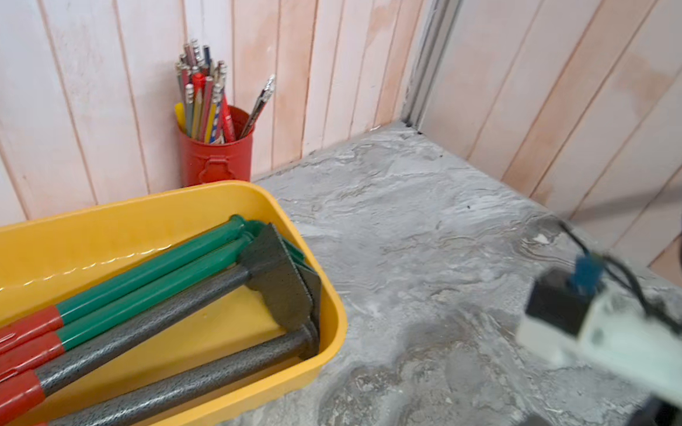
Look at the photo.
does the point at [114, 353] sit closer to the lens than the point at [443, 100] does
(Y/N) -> Y.
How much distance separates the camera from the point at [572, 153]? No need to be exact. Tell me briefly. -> Looks like 27 in.
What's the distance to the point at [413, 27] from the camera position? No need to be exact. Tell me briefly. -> Roughly 28 in.
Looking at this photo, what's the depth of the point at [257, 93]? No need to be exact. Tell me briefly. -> Roughly 21 in.
